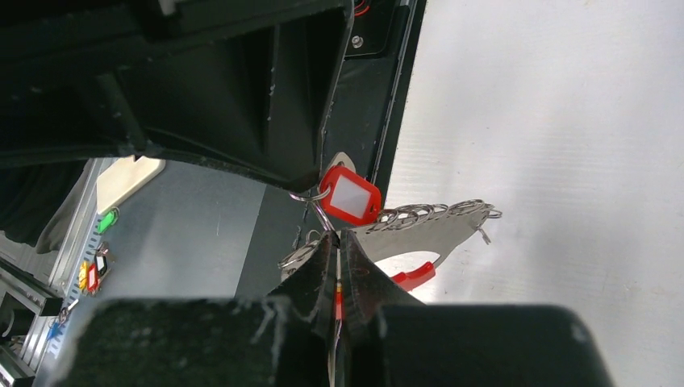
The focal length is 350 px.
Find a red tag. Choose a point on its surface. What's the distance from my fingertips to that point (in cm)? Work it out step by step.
Where the fingertips would meet: pixel (339, 238), depth ≈ 14.9 cm
Red tag: pixel (350, 203), depth ≈ 16.6 cm
Forward = object depth - fingertip depth = 16.6 - 14.9 = 1.7 cm
Right of the fingertips ≈ 0.5 cm
Down from the fingertips ≈ -1.4 cm
Straight-line distance = sqrt(forward^2 + right^2 + down^2) = sqrt(1.7^2 + 0.5^2 + (-1.4)^2) = 2.3 cm
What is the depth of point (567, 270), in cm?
24.9
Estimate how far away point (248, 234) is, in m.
0.410
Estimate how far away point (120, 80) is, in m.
0.075
